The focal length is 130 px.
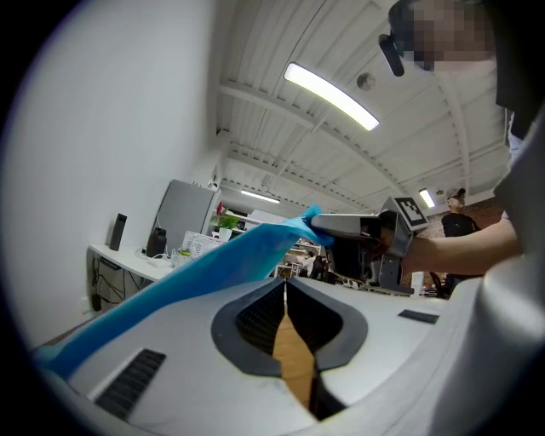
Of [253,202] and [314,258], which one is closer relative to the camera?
[314,258]

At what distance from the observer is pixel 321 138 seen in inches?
76.05

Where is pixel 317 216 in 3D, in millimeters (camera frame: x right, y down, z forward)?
(51, 4, 184)

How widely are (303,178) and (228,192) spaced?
2531mm

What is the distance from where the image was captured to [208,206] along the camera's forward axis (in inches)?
46.32

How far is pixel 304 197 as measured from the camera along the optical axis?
4.11 meters

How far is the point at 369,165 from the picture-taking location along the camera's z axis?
200.9 centimetres

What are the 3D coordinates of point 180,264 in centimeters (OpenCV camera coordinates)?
(-52.4, 26.0, 53.0)

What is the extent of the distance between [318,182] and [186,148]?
2.86 metres

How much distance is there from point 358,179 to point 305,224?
3.19 meters

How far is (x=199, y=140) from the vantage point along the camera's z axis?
137.3 cm

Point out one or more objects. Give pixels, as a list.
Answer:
- bag (220, 261)

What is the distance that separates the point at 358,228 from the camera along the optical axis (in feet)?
0.51

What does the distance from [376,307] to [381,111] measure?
2226 mm

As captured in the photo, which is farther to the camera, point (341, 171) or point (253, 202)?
point (253, 202)

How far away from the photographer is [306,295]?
78mm

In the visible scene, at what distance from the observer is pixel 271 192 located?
13.515 ft

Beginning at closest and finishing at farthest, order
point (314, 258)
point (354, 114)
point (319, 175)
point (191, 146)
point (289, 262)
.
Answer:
point (354, 114)
point (191, 146)
point (319, 175)
point (314, 258)
point (289, 262)
